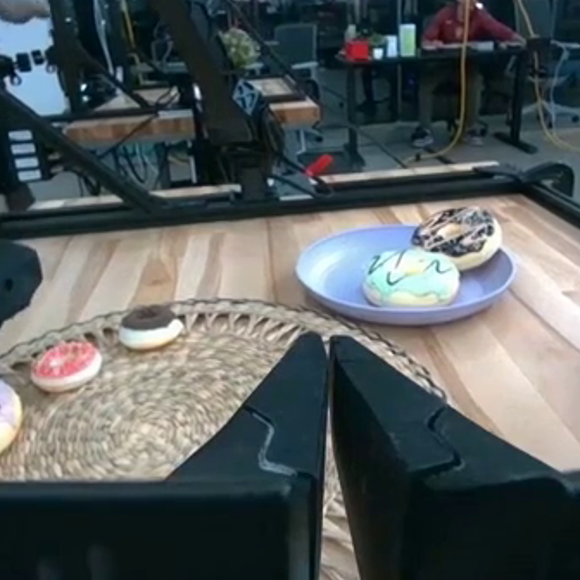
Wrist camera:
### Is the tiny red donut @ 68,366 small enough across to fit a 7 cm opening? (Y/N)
Y

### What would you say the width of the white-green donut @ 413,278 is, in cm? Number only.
7.8

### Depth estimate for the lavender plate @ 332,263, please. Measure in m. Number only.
0.569

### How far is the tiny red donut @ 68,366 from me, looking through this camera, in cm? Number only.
40.2

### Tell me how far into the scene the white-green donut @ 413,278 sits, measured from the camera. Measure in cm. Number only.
46.8

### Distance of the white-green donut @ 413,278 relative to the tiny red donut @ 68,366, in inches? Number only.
10.9

